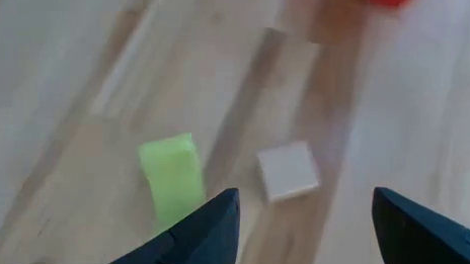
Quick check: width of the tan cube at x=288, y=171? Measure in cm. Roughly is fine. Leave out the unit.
3
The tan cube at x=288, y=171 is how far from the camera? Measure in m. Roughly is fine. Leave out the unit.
0.19
